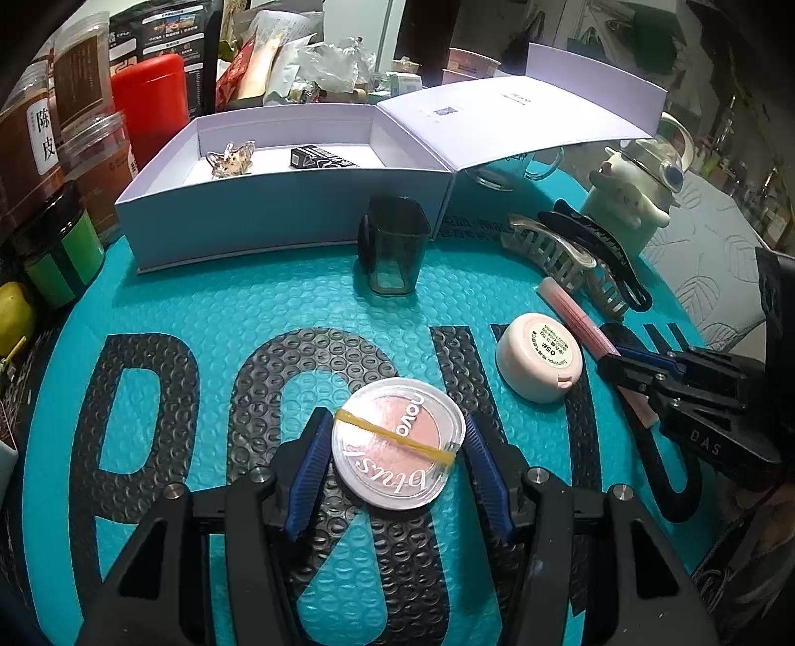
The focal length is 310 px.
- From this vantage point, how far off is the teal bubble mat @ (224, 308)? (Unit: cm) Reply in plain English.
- About 15.2 centimeters.
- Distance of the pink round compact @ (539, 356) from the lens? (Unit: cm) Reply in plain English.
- The pink round compact @ (539, 356) sits about 14.1 centimeters away.
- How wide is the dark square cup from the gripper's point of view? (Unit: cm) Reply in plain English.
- About 3.8 centimeters, judging by the image.
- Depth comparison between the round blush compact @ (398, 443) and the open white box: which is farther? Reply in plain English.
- The open white box is further away.
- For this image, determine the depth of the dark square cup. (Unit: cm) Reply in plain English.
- Its depth is about 14.9 centimeters.
